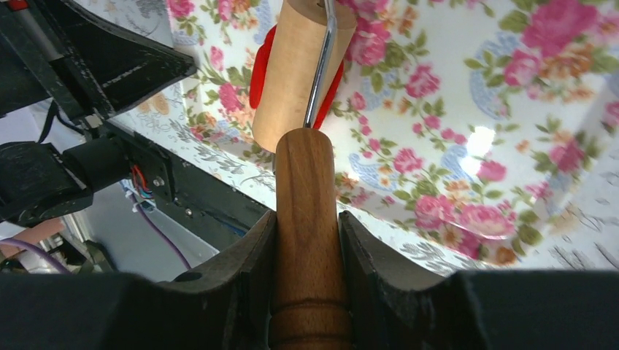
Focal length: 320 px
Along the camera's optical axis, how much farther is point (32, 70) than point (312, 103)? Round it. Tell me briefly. Looks like 3 cm.
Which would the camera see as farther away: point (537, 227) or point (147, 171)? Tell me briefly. Probably point (147, 171).
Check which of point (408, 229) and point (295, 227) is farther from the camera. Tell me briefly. The more distant is point (408, 229).
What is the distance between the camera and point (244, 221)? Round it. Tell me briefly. Depth: 36 cm.
